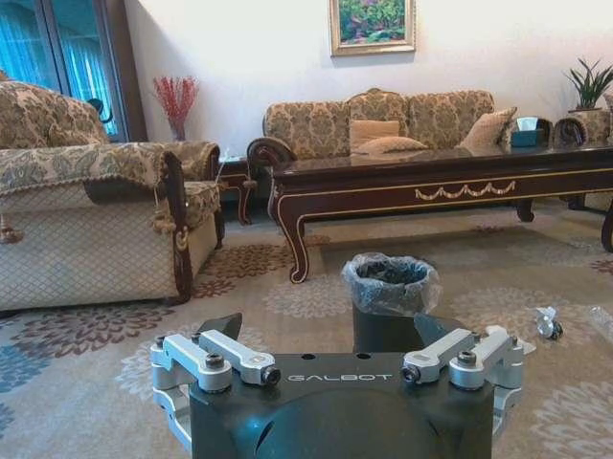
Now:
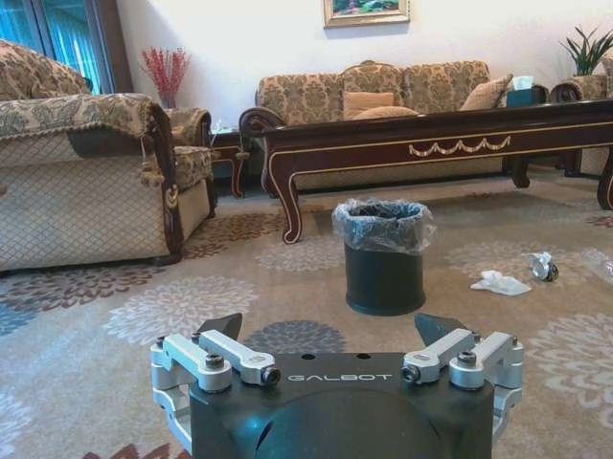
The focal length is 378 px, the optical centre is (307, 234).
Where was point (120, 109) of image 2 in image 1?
[135, 160]
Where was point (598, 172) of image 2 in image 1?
[601, 208]
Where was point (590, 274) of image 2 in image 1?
[594, 333]
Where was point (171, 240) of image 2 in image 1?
[181, 282]
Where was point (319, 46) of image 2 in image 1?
[326, 72]
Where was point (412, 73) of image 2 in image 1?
[417, 102]
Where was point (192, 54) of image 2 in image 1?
[202, 80]
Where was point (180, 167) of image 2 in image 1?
[190, 208]
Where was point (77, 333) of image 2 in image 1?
[89, 386]
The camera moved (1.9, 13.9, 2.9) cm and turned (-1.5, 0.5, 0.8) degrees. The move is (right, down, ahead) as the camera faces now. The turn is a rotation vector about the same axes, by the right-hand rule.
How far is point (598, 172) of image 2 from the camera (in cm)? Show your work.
In image 1: (601, 208)
Lens distortion: small
Corrected for the turn = (601, 208) rotated by (1.5, -0.5, -0.8) degrees = (596, 194)
Disparity in y = 194 − 172 = 22 px
Pixels from centre = 194 − 234 = -40 px
Depth = (focal length × move down − pixels from centre × move ahead) / disparity = (378 × 13.9 − (-40) × 2.9) / 22 = (5254.2 − (-116)) / 22 = 5370.2 / 22 = 244.1 cm
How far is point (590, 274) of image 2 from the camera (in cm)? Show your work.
In image 1: (594, 333)
Lens distortion: small
Corrected for the turn = (594, 333) rotated by (1.5, -0.5, -0.8) degrees = (588, 318)
Disparity in y = 318 − 274 = 44 px
Pixels from centre = 318 − 234 = 84 px
Depth = (focal length × move down − pixels from centre × move ahead) / disparity = (378 × 13.9 − 84 × 2.9) / 44 = (5254.2 − 243.6) / 44 = 5010.6 / 44 = 113.9 cm
